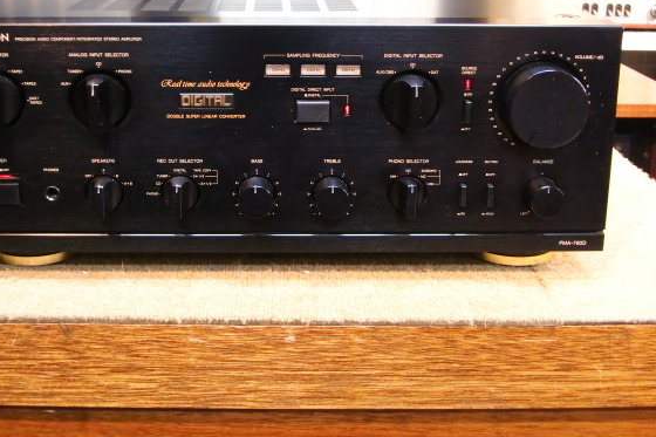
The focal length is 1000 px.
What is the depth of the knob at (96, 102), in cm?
62.0
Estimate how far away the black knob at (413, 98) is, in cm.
62.3
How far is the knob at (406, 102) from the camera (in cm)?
62.3
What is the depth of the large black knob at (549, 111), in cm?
62.4
